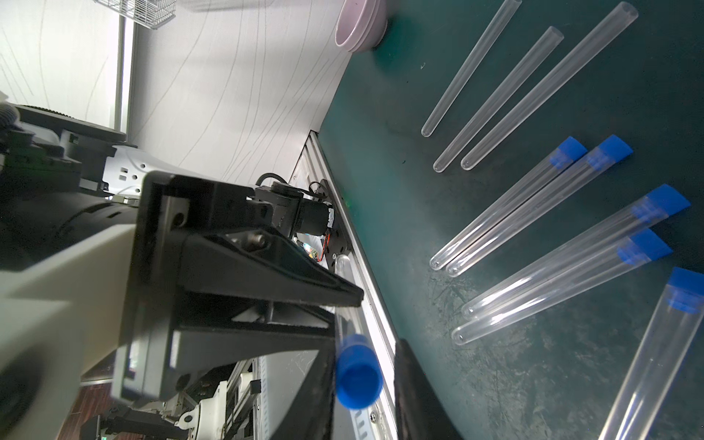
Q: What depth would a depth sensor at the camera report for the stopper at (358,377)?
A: 8.0cm
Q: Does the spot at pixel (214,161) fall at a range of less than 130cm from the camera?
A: Yes
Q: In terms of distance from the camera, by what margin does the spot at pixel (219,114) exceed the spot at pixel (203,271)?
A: 48.0cm
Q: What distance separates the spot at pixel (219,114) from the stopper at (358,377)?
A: 66.1cm
